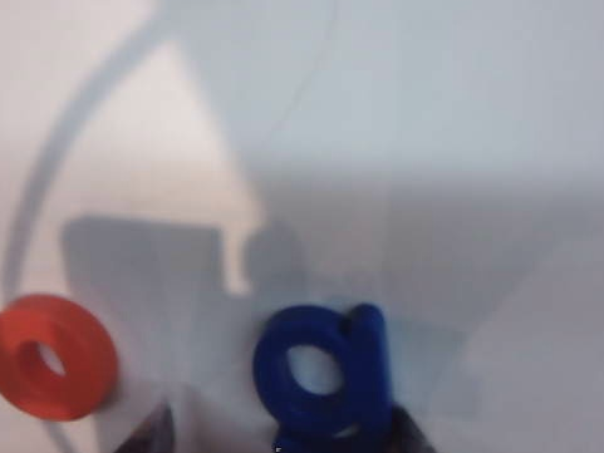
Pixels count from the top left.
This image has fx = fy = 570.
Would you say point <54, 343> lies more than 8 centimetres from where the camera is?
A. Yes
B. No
A
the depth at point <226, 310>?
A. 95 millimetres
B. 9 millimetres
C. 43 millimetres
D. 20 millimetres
A
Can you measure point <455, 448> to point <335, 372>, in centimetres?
2.4 centimetres
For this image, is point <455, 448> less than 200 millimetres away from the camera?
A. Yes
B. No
A
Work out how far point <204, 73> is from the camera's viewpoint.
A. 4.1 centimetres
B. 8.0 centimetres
B
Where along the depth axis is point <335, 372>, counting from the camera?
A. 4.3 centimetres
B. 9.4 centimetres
B
